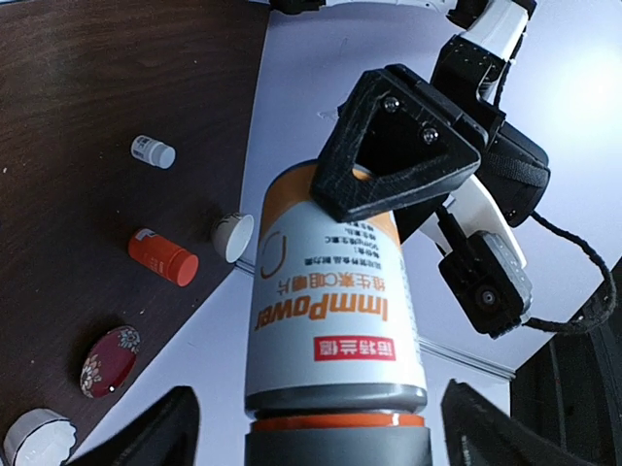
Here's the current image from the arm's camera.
| fingertip-to-orange bottle at pixel (163,256) distance | 16.2 inches |
| fingertip distance (the cap at pixel (335,451)) | 1.3 inches |
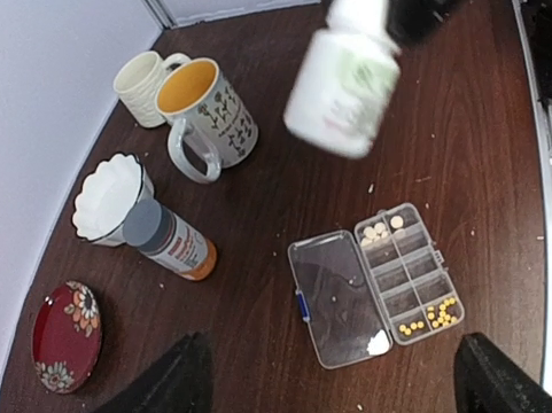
| fingertip-to-box at pixel (411,273) distance | 10.3 inches |
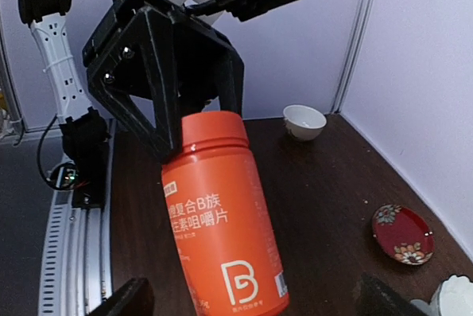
| fingertip-to-orange bottle distance | 1.4 inches |
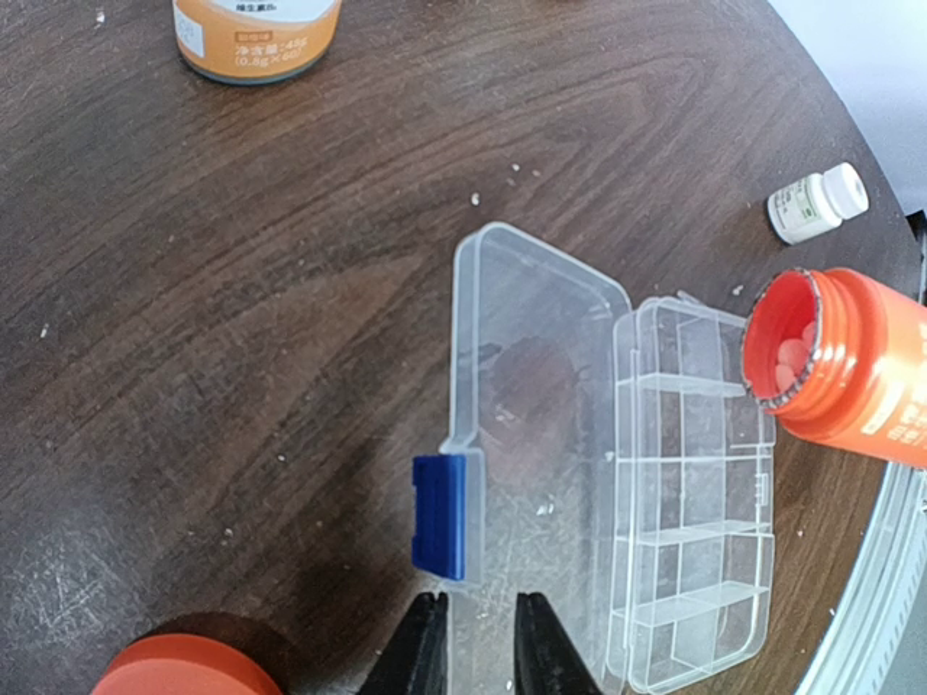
| fingertip-to-small white bottle at pixel (819,203) distance | 9.0 inches |
